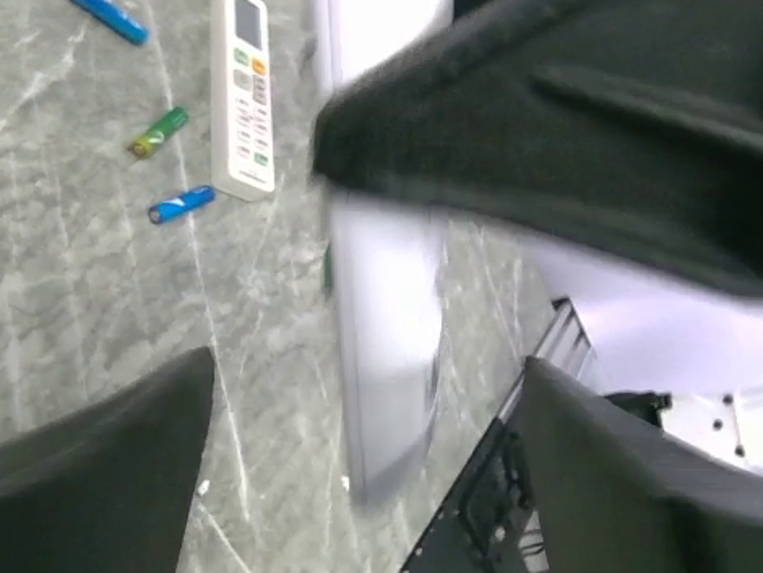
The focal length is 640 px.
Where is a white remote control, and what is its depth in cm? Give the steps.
Location: (242, 122)
Edge pixels: (211, 90), (270, 90)
Span in the image = 270 - 211 = 59 px
True span ~ 3.8 cm
Depth = focal length * true span / span in the image = 640 * 3.8 / 59 = 41.2 cm
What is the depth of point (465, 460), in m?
0.513
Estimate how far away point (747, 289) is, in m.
0.102
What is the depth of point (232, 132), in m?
0.380
